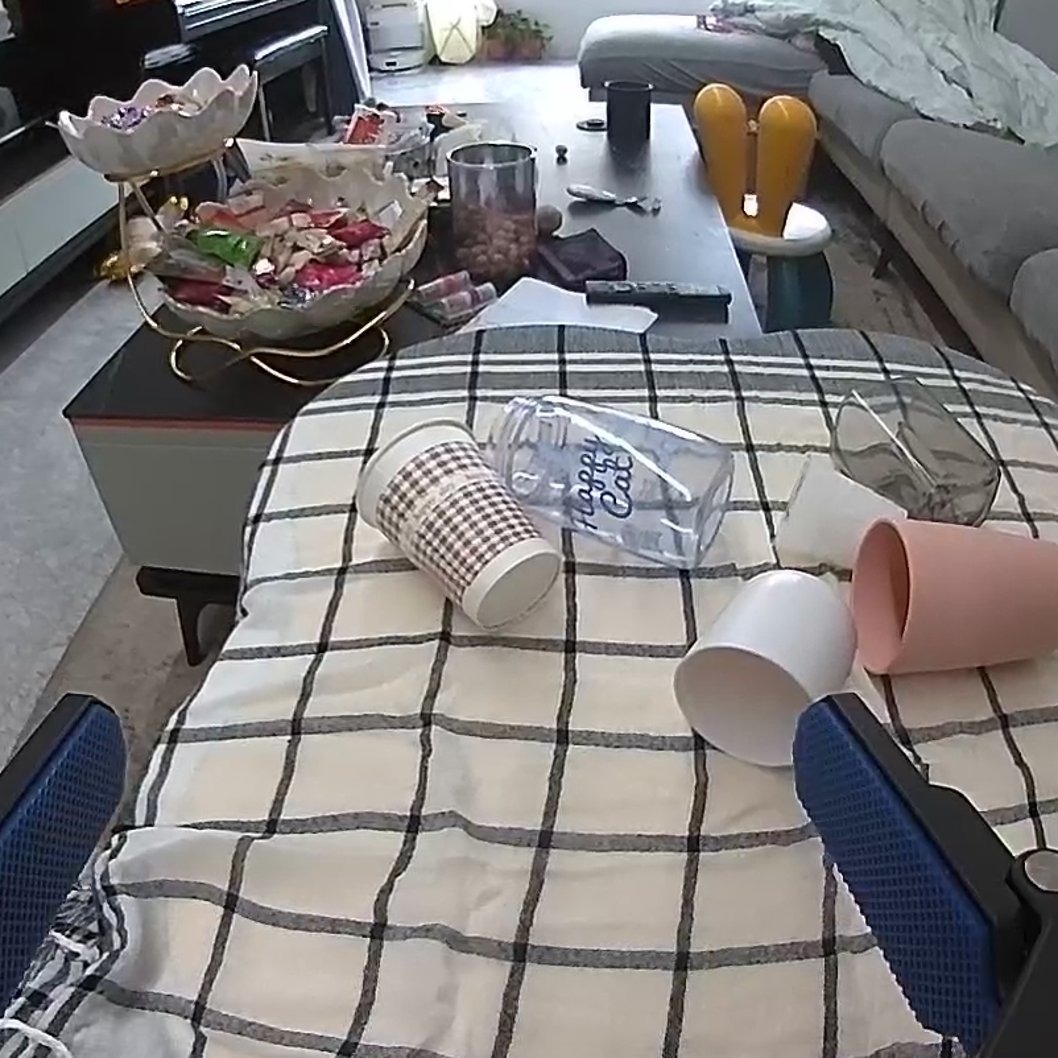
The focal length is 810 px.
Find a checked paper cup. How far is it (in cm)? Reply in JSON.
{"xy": [454, 520], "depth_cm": 37.7}
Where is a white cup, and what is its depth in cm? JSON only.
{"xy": [760, 662], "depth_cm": 29.0}
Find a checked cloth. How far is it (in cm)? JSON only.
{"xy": [468, 842], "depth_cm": 30.3}
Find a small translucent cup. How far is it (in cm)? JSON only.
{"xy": [822, 509], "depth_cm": 38.6}
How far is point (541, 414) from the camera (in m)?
0.42
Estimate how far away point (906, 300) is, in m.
1.65
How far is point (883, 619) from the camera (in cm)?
36.0
